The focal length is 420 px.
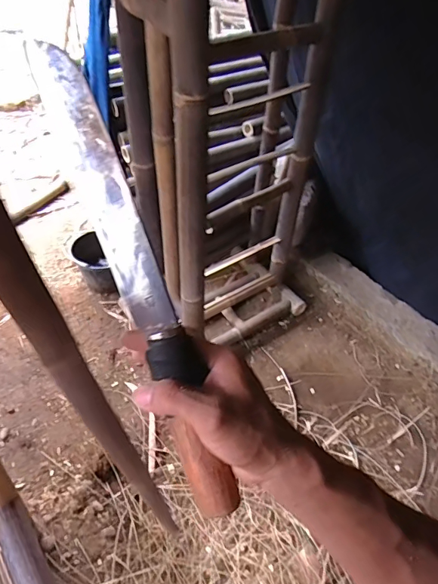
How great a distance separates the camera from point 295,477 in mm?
274

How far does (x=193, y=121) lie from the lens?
2.700ft

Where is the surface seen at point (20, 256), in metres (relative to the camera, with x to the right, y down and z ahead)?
(-0.107, -0.019, 0.230)

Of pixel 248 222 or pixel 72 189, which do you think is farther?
pixel 72 189

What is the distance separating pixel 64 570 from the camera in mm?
1214

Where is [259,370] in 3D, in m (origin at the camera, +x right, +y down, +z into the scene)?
(0.164, 0.318, 1.721)

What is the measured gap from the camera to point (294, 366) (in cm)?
177.9

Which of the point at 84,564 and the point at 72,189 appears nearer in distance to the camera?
the point at 84,564

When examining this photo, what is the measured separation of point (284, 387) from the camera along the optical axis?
1.679 m

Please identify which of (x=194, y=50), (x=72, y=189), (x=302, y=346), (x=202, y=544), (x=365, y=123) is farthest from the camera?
(x=72, y=189)

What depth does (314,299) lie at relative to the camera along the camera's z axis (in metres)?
1.967

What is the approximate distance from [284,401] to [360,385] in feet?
1.144

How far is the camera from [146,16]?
78.0 centimetres

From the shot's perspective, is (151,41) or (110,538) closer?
(151,41)

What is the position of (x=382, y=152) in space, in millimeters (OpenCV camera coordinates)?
(632, -541, 1636)

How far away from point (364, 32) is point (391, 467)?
1488mm

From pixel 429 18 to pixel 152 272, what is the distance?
1312 millimetres

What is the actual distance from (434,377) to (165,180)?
1.373 meters

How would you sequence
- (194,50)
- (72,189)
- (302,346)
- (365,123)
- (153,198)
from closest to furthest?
(194,50) → (153,198) → (365,123) → (302,346) → (72,189)

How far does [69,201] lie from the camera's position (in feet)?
7.961

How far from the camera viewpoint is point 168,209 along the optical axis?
1081mm

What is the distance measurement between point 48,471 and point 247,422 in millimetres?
1383

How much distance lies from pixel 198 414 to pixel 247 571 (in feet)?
3.914
